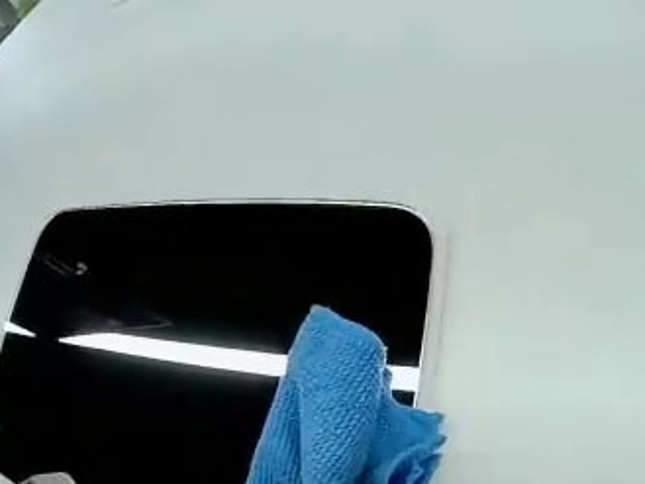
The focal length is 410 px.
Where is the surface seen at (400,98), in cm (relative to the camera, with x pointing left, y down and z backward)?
(-4.0, -7.5, -20.2)

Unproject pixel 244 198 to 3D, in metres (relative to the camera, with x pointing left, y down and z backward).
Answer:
(0.035, -0.020, -0.187)

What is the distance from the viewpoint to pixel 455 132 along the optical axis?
7.22 inches

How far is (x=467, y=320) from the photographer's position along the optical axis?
0.139 metres

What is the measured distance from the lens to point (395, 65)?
218mm

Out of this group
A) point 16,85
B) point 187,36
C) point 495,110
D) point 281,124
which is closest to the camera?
point 495,110

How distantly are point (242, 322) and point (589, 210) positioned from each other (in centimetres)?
15.1

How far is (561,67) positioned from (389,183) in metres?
0.138

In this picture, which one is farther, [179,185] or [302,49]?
[302,49]

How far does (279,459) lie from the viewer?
0.326 ft

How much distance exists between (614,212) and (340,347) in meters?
0.137

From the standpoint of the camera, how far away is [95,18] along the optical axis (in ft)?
1.390

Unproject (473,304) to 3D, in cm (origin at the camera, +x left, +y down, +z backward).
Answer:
(-5.5, 2.1, -14.1)

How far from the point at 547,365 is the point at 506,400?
0.020 metres

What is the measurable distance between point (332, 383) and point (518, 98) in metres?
0.174

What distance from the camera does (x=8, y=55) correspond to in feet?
1.713

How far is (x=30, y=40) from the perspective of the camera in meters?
0.510

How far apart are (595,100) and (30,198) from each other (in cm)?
36.7

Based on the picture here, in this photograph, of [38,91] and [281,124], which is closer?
[281,124]

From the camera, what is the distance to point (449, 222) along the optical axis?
16.0 centimetres

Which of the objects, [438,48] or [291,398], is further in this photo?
[438,48]

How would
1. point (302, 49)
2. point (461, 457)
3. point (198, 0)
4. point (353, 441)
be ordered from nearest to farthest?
point (353, 441) < point (461, 457) < point (302, 49) < point (198, 0)

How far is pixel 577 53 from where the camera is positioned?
0.202 m
